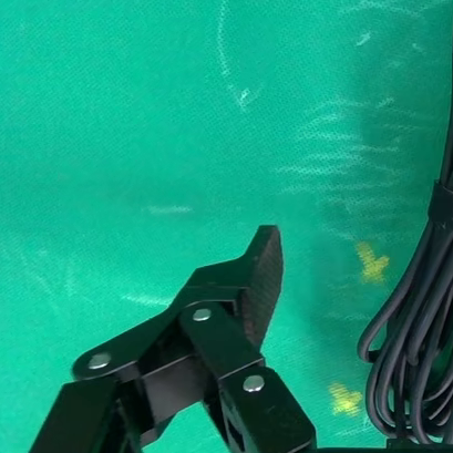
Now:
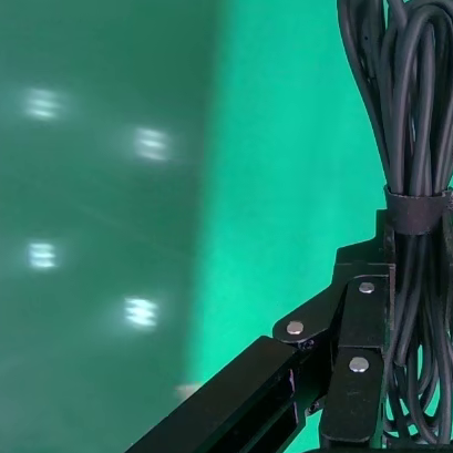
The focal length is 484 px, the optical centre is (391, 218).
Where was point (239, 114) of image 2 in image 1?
out of view
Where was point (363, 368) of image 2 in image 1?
on the gripper
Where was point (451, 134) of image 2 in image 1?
moved
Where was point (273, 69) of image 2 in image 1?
out of view
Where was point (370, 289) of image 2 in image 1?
on the gripper
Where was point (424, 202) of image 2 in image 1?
moved
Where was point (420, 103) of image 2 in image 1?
moved
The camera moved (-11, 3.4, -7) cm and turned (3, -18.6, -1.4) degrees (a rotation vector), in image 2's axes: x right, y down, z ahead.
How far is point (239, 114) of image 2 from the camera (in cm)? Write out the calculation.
In image 1: out of view, so can't triangulate
Estimated depth ≈ 34.1 cm
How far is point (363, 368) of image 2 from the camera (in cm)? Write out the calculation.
In image 1: it moves with the camera, so can't triangulate
Estimated depth ≈ 9.4 cm
